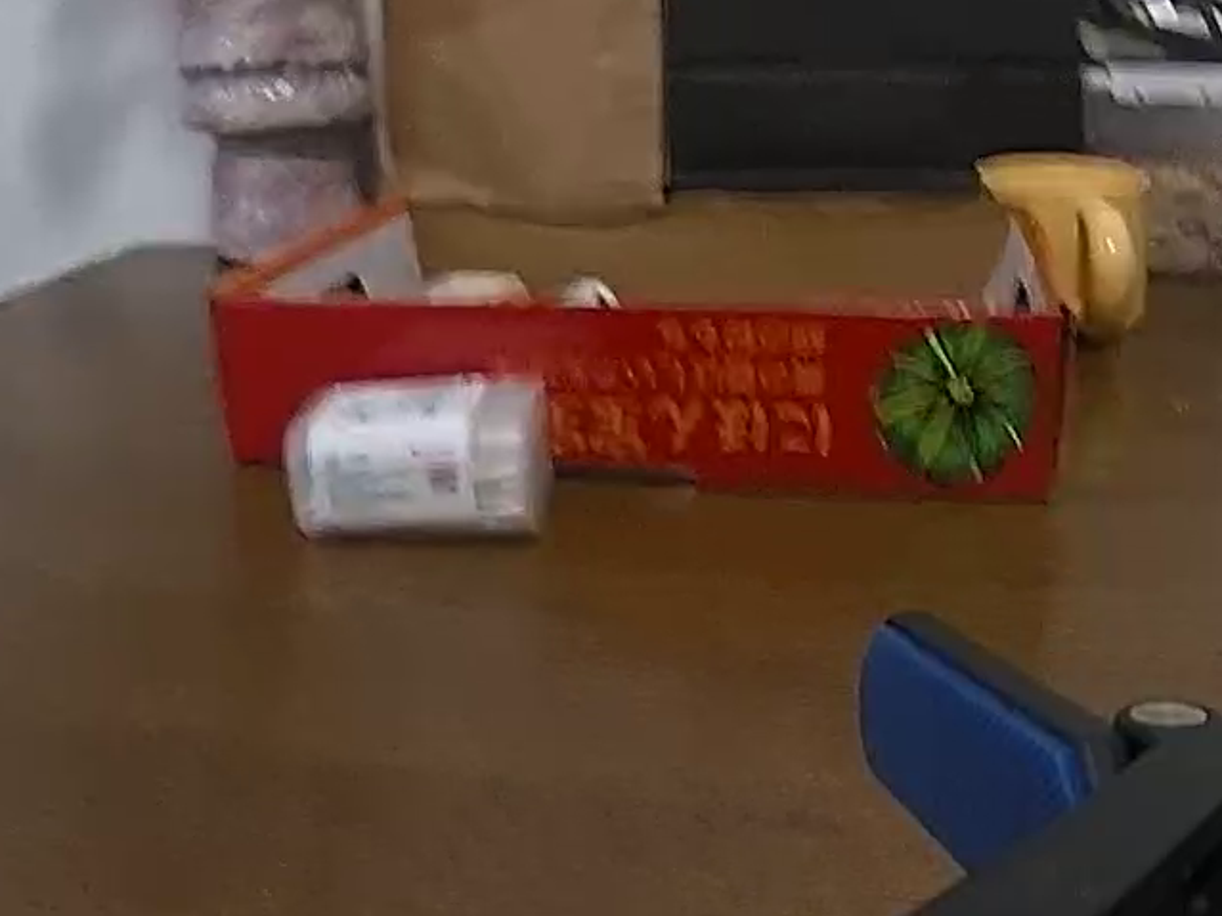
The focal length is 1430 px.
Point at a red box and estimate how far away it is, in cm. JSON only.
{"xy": [863, 345], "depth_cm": 47.7}
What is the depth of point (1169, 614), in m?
0.379
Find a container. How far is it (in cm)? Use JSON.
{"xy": [1182, 121], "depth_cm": 75.3}
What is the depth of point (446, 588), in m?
0.451
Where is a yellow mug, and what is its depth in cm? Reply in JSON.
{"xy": [1087, 224], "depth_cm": 63.8}
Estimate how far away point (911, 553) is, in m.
0.444
